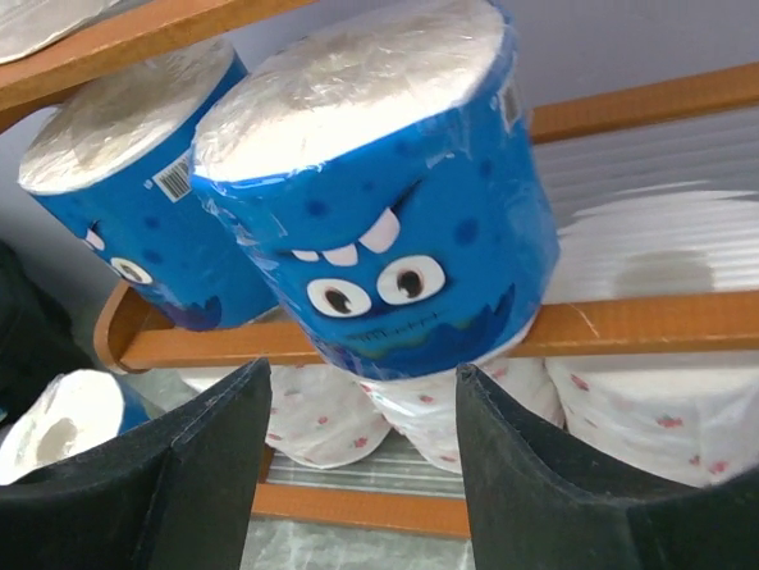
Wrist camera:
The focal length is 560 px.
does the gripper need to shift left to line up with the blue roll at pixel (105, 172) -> yes
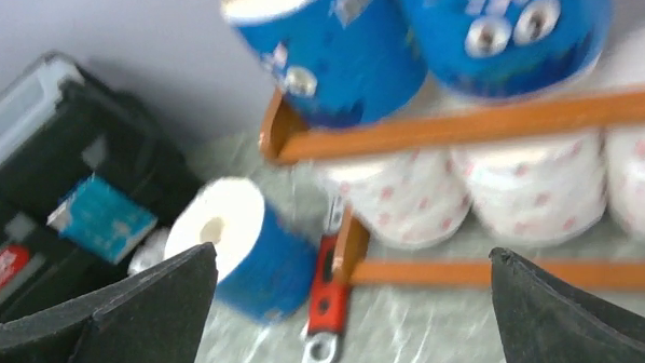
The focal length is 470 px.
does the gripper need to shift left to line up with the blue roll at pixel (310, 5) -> yes
